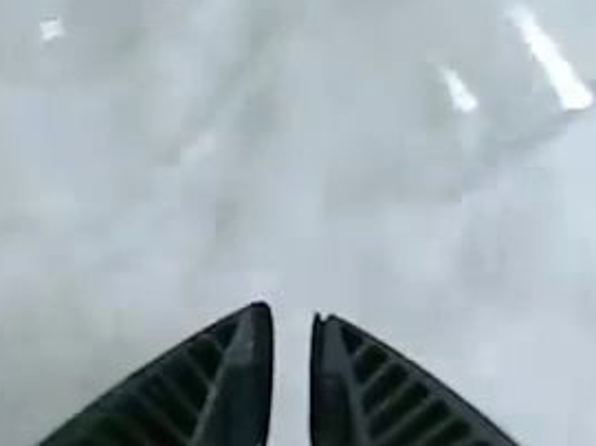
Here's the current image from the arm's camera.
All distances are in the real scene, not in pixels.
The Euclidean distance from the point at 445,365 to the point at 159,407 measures 6.7 cm.
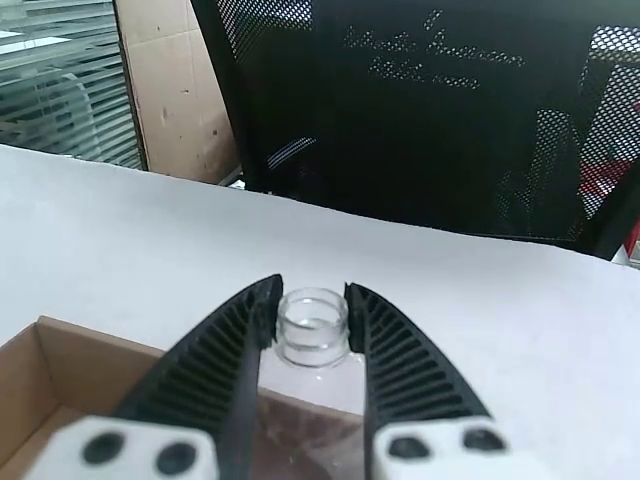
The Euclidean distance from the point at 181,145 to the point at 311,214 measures 95.1 cm.
